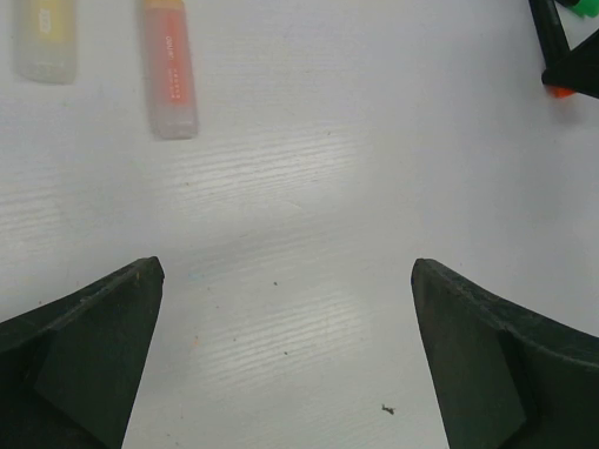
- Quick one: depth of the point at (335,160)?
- 31.7 cm
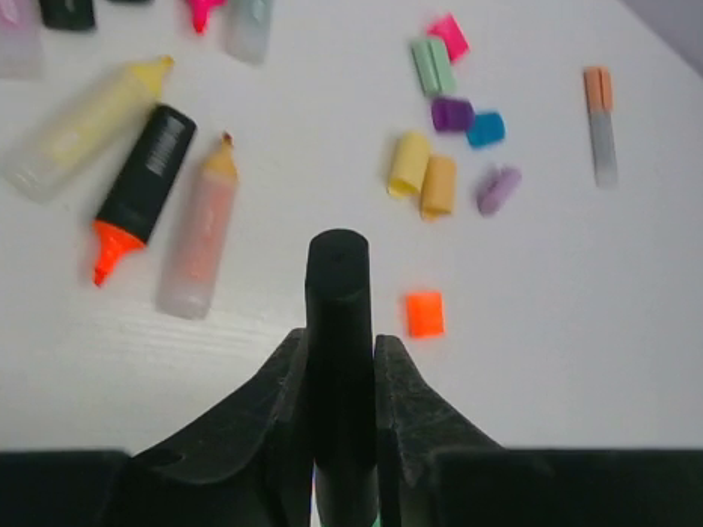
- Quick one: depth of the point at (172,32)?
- 32.7 cm
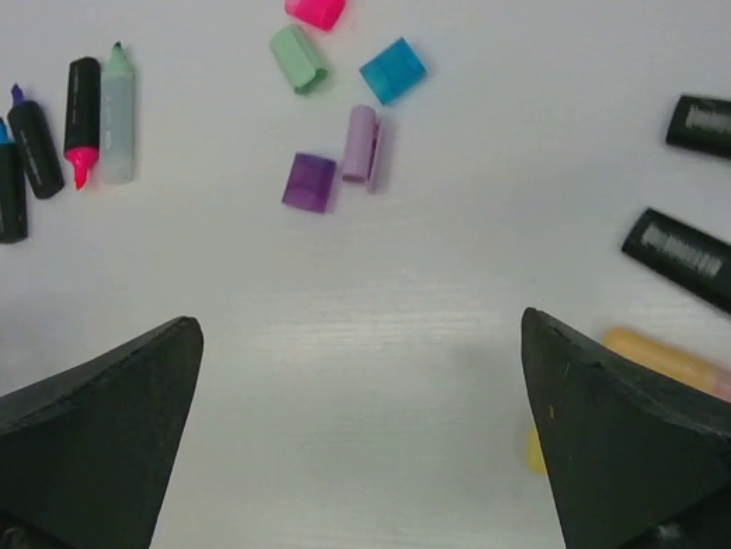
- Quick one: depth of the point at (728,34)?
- 24.7 cm
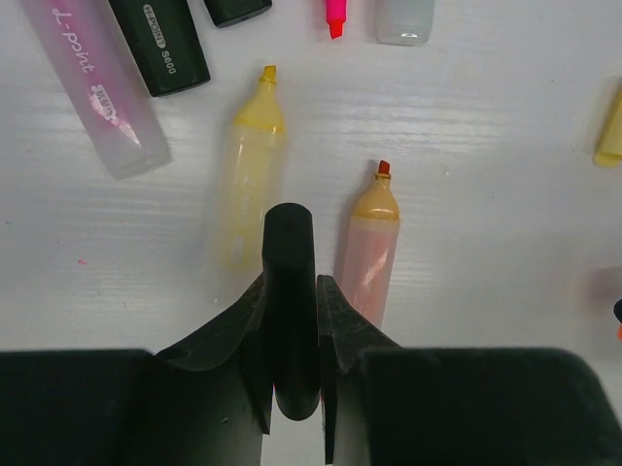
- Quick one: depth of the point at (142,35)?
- 13.5 cm
